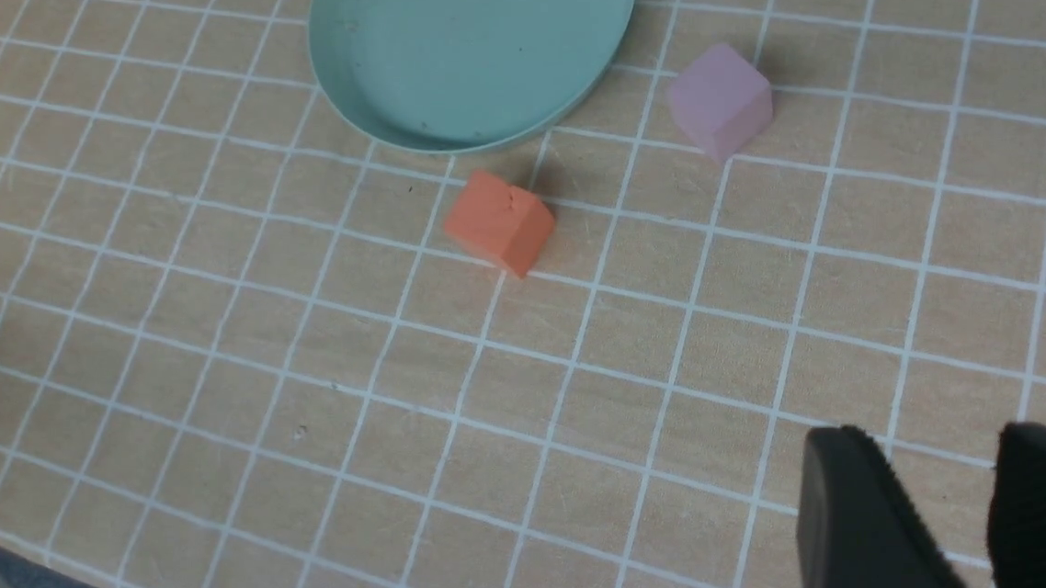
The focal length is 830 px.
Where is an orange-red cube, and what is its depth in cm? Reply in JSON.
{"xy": [501, 221], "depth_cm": 38.9}
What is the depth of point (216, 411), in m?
0.43
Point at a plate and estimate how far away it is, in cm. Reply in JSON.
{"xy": [464, 31], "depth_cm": 46.8}
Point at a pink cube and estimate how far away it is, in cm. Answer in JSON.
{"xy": [721, 93], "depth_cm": 38.3}
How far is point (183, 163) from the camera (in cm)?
48.7
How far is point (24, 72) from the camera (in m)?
0.54
